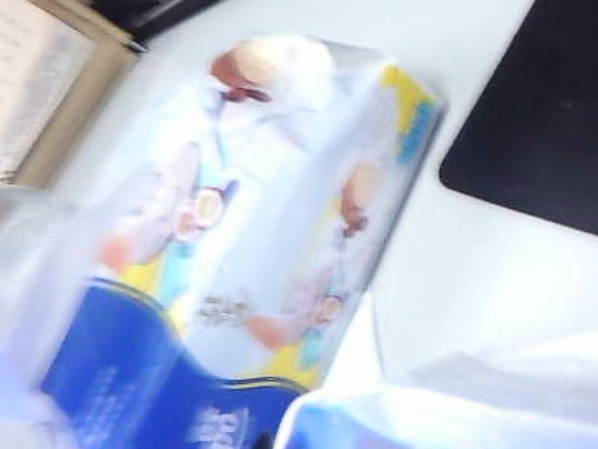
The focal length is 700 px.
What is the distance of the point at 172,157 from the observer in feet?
0.724

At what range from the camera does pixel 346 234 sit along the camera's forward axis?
0.228m

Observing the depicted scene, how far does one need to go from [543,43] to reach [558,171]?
53mm

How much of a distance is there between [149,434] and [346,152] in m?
0.099

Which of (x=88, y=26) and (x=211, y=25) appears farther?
(x=88, y=26)

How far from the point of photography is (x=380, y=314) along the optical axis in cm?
23.0

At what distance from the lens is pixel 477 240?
0.213m

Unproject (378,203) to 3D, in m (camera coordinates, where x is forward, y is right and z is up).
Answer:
(0.234, 0.027, 0.007)

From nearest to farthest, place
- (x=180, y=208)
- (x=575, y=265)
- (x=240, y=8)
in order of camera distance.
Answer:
(x=575, y=265) < (x=180, y=208) < (x=240, y=8)

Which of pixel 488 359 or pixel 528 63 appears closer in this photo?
pixel 488 359

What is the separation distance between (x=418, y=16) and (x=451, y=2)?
0.017 meters

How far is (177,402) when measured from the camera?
20.2 cm

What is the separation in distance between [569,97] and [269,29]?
0.220m

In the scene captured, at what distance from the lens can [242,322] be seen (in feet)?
0.687

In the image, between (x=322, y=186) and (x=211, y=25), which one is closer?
(x=322, y=186)

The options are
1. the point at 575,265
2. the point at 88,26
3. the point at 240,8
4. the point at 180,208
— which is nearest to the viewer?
the point at 575,265

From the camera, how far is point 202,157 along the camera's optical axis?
0.714 feet

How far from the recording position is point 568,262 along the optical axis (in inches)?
7.35

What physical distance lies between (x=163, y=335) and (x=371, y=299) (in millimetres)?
71

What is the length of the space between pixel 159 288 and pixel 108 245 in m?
0.021

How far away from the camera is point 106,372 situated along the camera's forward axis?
0.651 feet

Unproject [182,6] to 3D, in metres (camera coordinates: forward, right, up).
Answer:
(0.486, -0.082, 0.152)

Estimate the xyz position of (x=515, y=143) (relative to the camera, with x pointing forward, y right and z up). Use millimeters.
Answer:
(217, 69, 25)
